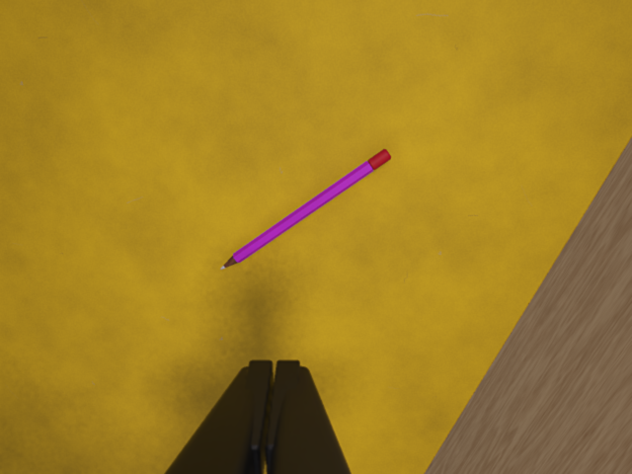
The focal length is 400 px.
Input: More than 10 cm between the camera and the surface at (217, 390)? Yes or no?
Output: yes
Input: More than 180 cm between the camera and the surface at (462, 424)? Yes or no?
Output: no
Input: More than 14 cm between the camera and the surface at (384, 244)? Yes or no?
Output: yes
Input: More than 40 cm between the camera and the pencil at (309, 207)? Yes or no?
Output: no
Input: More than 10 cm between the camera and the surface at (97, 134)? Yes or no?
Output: yes
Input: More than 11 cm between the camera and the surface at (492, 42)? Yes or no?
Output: yes
